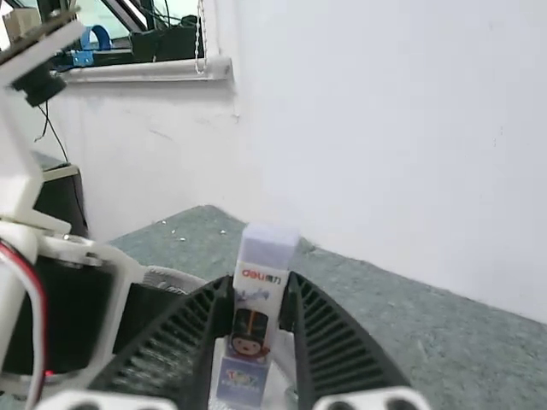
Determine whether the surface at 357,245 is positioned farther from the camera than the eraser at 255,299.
yes
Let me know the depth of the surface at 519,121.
0.443 metres
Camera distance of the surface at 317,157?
0.653 metres
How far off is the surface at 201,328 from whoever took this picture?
0.100 metres
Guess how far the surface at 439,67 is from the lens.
0.477 metres
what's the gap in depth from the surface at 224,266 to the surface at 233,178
0.159 metres
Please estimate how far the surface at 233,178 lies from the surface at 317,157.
0.236 metres
